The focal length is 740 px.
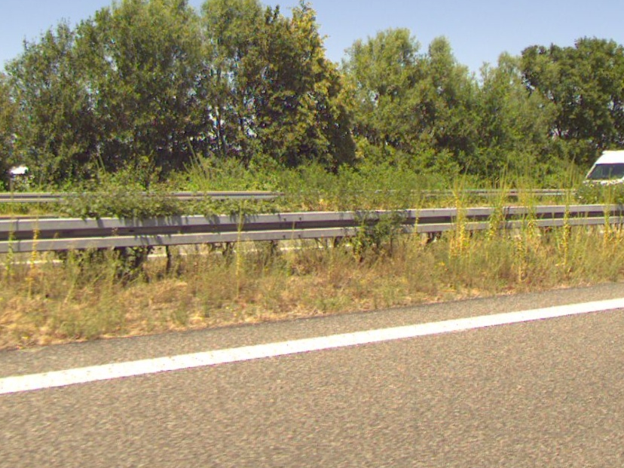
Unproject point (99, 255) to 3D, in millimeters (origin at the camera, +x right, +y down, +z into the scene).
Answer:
(-2221, 214, 7630)

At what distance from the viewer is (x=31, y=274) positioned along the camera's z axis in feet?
25.5

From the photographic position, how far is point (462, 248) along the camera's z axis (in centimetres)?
909

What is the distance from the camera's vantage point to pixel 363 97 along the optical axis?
1631 inches

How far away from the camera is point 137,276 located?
742 cm

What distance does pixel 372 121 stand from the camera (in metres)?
40.3

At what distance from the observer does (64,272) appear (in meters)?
7.19

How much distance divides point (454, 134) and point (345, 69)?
735 cm

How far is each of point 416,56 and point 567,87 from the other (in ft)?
33.3

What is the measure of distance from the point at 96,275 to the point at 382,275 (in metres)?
3.06

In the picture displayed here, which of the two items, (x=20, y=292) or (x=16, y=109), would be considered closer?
(x=20, y=292)

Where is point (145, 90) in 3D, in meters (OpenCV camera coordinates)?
(-7.05, -5.79, 30.56)

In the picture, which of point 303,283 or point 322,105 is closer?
point 303,283

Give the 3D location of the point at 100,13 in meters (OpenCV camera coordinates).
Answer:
(-9.05, -9.03, 30.36)

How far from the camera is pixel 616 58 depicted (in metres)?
51.2

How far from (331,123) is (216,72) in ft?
24.4

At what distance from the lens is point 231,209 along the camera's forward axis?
8.45 m

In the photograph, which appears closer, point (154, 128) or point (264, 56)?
point (154, 128)

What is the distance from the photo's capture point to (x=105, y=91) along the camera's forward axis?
1143 inches

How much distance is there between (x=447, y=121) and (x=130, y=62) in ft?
61.8

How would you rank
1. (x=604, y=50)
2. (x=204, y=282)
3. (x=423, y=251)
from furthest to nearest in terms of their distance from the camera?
(x=604, y=50), (x=423, y=251), (x=204, y=282)

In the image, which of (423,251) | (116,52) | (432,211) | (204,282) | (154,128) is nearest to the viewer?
(204,282)

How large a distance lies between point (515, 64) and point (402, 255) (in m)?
43.2
